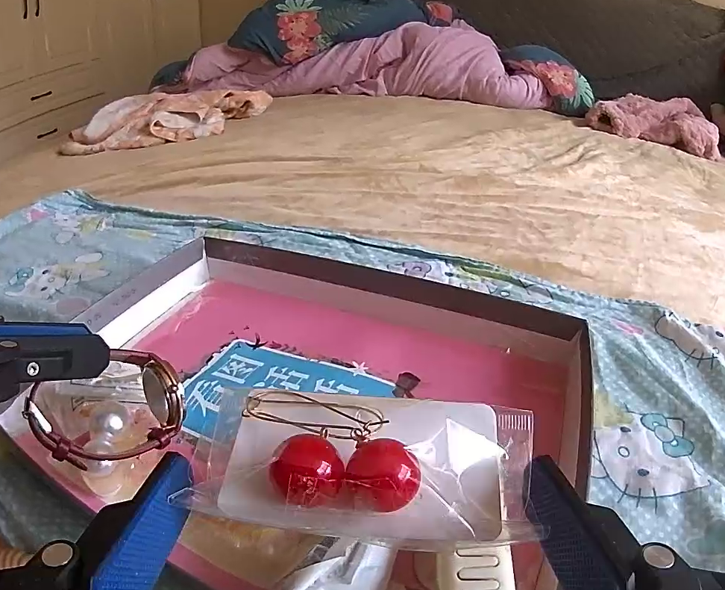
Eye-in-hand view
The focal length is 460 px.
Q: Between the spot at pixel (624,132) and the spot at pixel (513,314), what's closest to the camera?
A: The spot at pixel (513,314)
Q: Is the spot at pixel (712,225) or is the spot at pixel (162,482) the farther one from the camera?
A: The spot at pixel (712,225)
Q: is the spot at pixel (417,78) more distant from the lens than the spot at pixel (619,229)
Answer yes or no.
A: Yes
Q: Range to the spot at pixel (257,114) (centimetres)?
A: About 110.8 centimetres
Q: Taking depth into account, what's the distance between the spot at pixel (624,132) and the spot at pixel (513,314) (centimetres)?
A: About 109.8 centimetres
